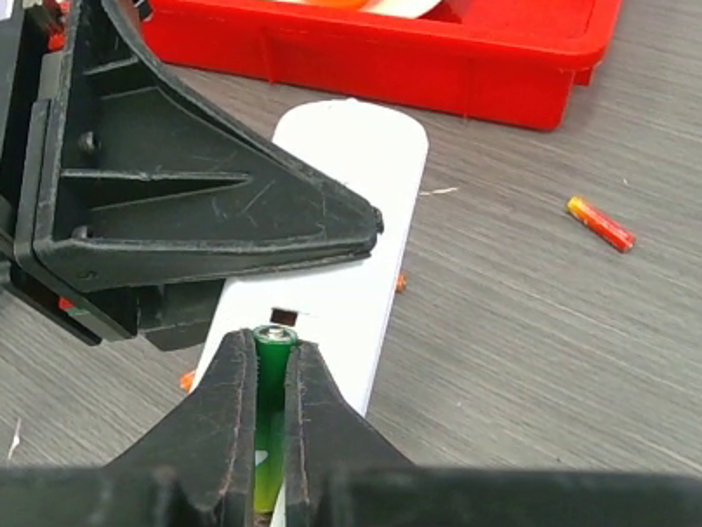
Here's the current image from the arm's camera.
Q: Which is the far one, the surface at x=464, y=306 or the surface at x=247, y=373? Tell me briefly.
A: The surface at x=464, y=306, by depth.
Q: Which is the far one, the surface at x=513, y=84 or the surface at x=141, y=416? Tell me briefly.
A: The surface at x=513, y=84, by depth.
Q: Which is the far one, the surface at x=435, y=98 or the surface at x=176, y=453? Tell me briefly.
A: The surface at x=435, y=98, by depth.
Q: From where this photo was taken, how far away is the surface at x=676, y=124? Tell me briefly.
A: About 45.9 centimetres from the camera.
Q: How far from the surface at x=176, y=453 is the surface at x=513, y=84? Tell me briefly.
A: roughly 39.3 centimetres
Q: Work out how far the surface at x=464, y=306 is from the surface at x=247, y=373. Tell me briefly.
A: I'd say 28.0 centimetres.
